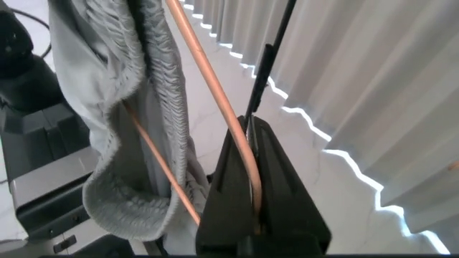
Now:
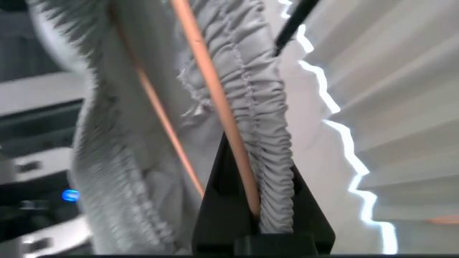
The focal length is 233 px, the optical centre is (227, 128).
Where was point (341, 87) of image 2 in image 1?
[325, 117]
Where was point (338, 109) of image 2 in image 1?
[330, 137]
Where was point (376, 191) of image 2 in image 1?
[400, 202]
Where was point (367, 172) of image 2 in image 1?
[382, 187]
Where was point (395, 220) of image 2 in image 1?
[431, 225]
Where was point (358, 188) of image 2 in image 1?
[382, 204]
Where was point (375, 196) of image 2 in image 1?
[401, 208]
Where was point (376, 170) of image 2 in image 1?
[390, 182]
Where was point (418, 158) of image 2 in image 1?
[421, 156]
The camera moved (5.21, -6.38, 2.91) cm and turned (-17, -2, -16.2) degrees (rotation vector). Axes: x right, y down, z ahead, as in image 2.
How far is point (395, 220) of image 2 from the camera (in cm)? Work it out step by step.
Match in image 1: (431, 225)
Lens distortion: too large to triangulate
Estimated depth: about 112.8 cm
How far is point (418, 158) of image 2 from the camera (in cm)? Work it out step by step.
Match in image 1: (421, 156)
Lens distortion: too large to triangulate
Estimated depth: about 102.5 cm
